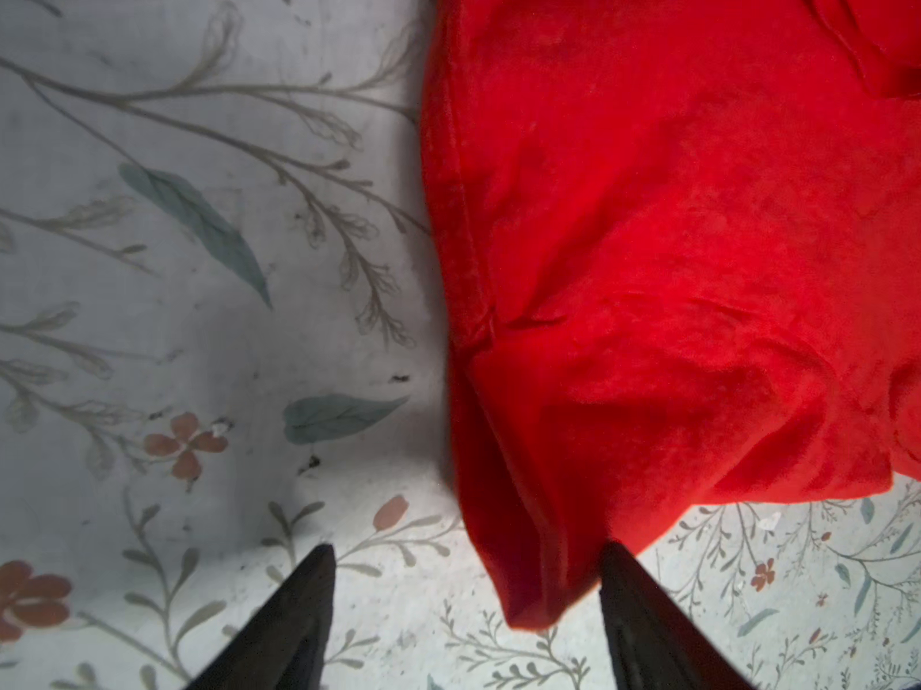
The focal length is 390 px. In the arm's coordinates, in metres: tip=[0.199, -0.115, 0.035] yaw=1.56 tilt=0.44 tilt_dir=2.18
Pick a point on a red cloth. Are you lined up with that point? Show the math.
Red cloth: at (720, 185)
Going straight down, the gripper lands at: (432, 506)
Error right in the image ≈ 0.090 m
Error up in the image ≈ 0.089 m
Image right, in the arm's axes = (cos(yaw), sin(yaw)) = (cos(1.56), sin(1.56)) = (0.011, 1.000)
Image up, in the arm's axes = (-sin(yaw), cos(yaw)) = (-1.000, 0.011)
Move = error right * image right + error up * image up = 0.090 * (0.011, 1.000) + 0.089 * (-1.000, 0.011) = (-0.088, 0.091) m
New position = tip + move = (0.199, -0.115) + (-0.088, 0.091) = (0.111, -0.024) m
Length of the move = sqrt((-0.088)^2 + 0.091^2) = 0.127 m
Lined up (within 0.02 m)? 0.127 >= 0.02, so no
